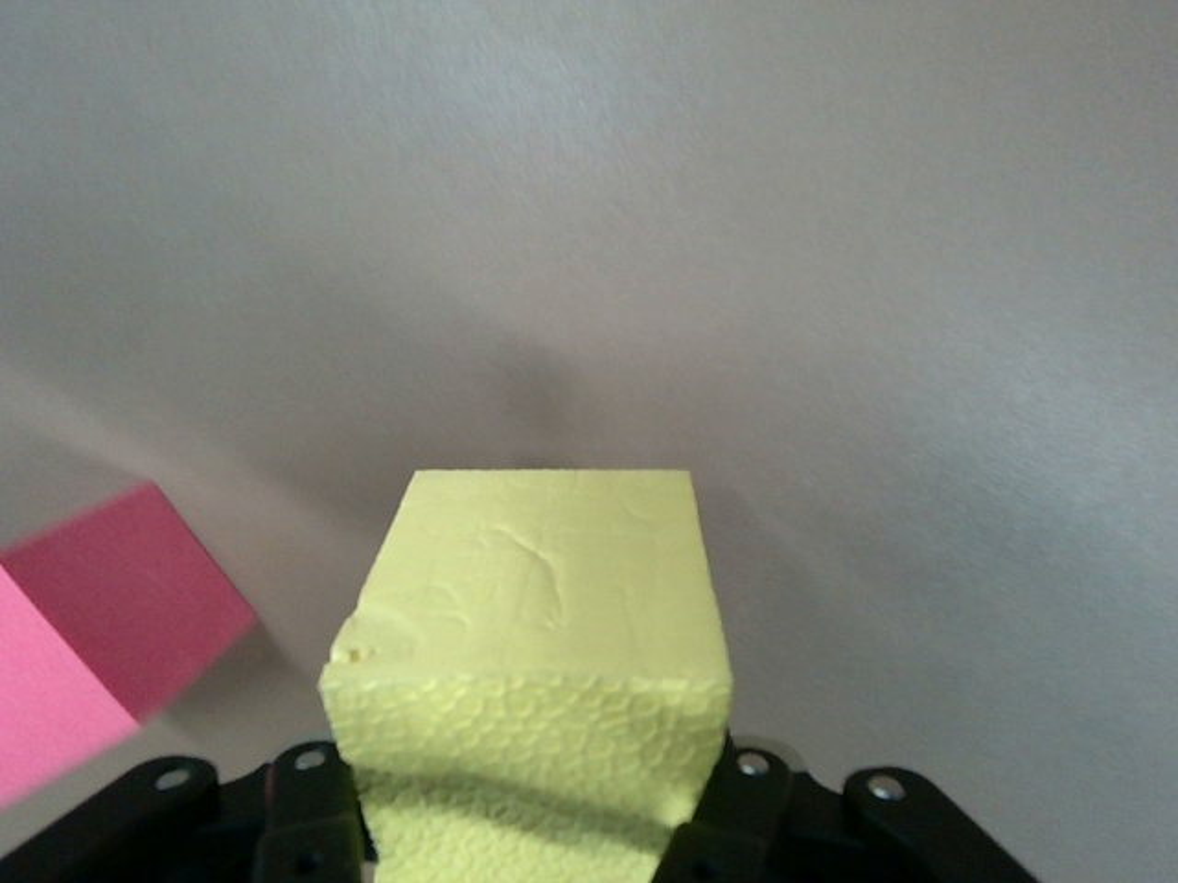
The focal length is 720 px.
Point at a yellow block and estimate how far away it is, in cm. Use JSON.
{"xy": [525, 685], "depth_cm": 10.1}
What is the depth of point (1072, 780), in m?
0.238
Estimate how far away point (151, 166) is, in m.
0.211
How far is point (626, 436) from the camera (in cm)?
22.0
